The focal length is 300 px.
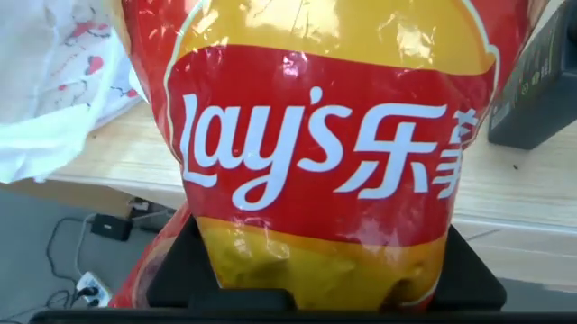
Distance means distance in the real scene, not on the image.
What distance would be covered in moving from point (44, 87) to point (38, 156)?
0.466 feet

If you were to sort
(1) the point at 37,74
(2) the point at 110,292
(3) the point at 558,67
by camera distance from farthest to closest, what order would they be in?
(2) the point at 110,292 > (1) the point at 37,74 > (3) the point at 558,67

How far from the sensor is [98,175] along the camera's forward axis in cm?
34.3

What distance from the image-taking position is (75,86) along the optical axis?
39.6cm

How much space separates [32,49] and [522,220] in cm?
65.0

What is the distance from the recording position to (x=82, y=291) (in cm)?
171.0

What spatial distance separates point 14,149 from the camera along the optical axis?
0.33 m

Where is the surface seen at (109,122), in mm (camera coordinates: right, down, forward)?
(-223, -50, 362)

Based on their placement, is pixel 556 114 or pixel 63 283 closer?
pixel 556 114

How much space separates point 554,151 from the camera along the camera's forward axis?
251mm

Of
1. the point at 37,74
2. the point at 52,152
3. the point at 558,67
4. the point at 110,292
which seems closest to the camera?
the point at 558,67

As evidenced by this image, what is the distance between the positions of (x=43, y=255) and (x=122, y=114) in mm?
2134

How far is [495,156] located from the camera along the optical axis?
25.9 centimetres

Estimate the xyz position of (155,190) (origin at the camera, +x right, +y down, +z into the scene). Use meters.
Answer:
(-0.151, 0.031, 0.331)

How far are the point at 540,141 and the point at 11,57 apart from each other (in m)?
0.66

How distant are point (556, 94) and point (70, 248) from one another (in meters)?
2.34

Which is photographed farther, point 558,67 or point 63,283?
point 63,283

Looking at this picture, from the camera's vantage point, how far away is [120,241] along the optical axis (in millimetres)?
1800

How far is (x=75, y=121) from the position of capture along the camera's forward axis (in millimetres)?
345

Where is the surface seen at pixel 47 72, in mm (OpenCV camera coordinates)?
(-348, -131, 416)

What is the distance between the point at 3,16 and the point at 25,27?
0.089ft

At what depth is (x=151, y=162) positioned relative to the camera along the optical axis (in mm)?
334
